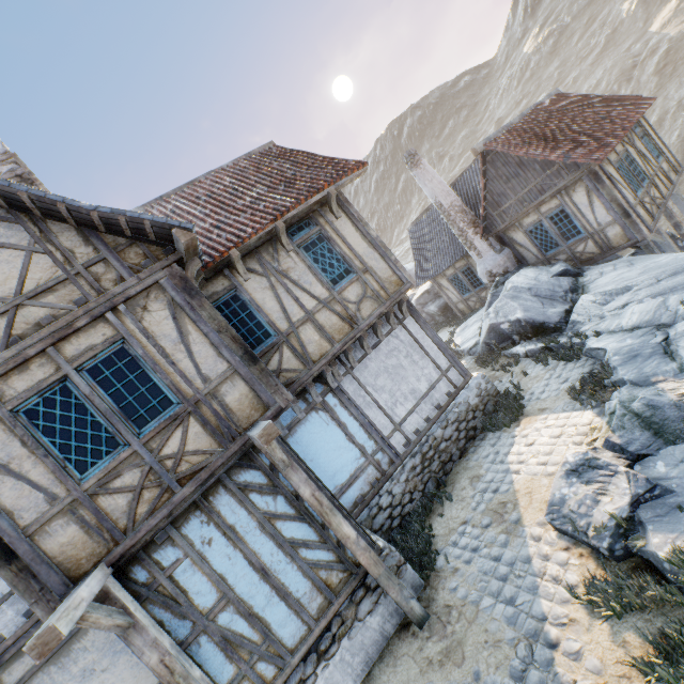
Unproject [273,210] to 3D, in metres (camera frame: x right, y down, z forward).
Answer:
(-1.53, -2.94, 7.61)

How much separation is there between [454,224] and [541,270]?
161 inches

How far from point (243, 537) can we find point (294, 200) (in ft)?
22.0

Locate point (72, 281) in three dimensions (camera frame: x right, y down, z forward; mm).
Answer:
(-4029, -901, 5105)

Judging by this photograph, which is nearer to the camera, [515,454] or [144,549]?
[144,549]

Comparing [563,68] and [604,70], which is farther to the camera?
[563,68]

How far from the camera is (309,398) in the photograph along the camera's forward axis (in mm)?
7703

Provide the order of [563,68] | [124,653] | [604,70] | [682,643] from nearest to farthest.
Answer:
[682,643], [124,653], [604,70], [563,68]

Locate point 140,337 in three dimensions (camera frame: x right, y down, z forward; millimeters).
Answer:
(-3097, -74, 5258)

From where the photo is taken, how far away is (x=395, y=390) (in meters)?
8.47

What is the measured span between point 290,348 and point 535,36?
101 m

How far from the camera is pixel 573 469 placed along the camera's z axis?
5.10 meters

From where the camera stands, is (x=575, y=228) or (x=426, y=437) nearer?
(x=426, y=437)

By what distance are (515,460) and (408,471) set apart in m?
2.27

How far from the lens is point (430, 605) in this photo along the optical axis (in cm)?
561

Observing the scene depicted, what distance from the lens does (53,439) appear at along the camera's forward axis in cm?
463

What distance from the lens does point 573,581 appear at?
4402 millimetres

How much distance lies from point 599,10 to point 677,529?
3472 inches

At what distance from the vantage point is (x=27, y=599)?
13.8 ft

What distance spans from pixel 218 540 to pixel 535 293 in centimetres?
1125

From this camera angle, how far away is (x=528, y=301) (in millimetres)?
10984

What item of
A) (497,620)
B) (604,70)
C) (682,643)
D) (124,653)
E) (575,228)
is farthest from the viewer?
(604,70)

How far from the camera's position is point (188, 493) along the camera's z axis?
496cm
